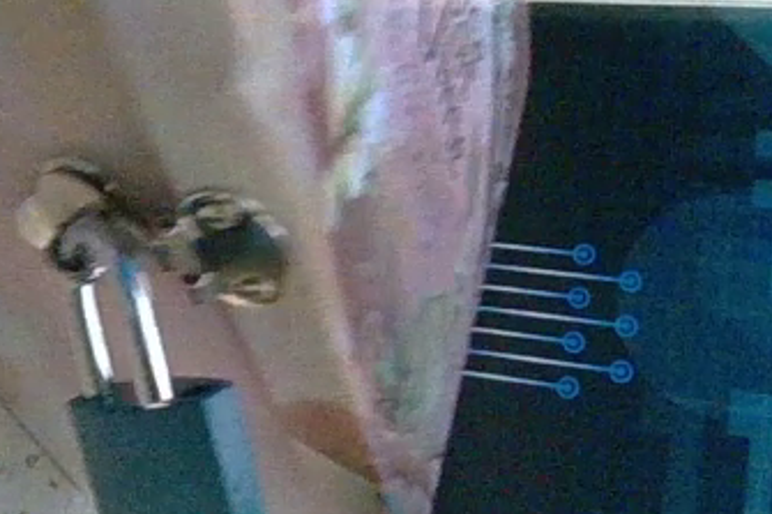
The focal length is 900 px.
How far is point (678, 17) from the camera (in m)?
0.78
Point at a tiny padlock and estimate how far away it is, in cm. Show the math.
Location: (167, 443)
Endpoints: (81, 442), (238, 397)
Span in the image = sqrt((238 - 81)^2 + (442 - 397)^2) = 163 px
Real span ≈ 2.2 cm
Depth = focal length * real span / span in the image = 900 * 2.2 / 163 = 12.1 cm
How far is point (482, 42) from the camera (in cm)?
21.0
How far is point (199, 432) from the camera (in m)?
0.11
